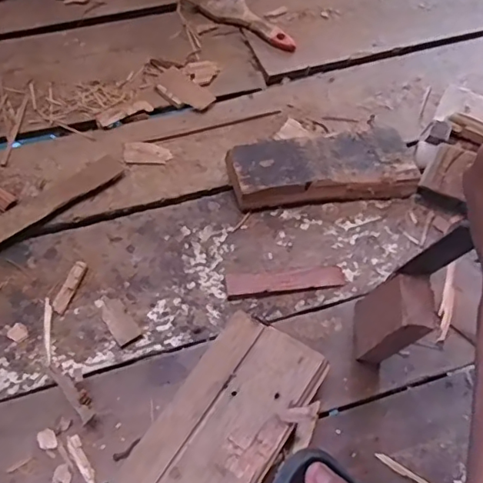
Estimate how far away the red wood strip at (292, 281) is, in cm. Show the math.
Endpoints: (225, 287), (344, 275)
Physical span ≈ 13.6 cm
Apparent span = √((344 − 225)² + (287 − 275)²) = 120 px
Focal length ≈ 510 px
Distance = focal length × physical span / apparent span = 510 × 13.6 / 120 = 57.8 cm
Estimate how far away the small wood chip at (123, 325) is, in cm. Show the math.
Endpoints: (104, 298), (132, 341)
Physical span ≈ 5.6 cm
Apparent span = √((132 − 104)² + (341 − 298)²) = 51 px
Distance = focal length × physical span / apparent span = 510 × 5.6 / 51 = 56.0 cm
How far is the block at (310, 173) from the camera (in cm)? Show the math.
Endpoints: (227, 174), (413, 158)
Physical span ≈ 23.4 cm
Apparent span = √((413 − 227)² + (174 − 158)²) = 187 px
Distance = focal length × physical span / apparent span = 510 × 23.4 / 187 = 63.8 cm
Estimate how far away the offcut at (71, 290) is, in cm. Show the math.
Endpoints: (84, 261), (55, 312)
Physical span ≈ 6.4 cm
Apparent span = √((84 − 55)² + (312 − 261)²) = 59 px
Distance = focal length × physical span / apparent span = 510 × 6.4 / 59 = 55.3 cm
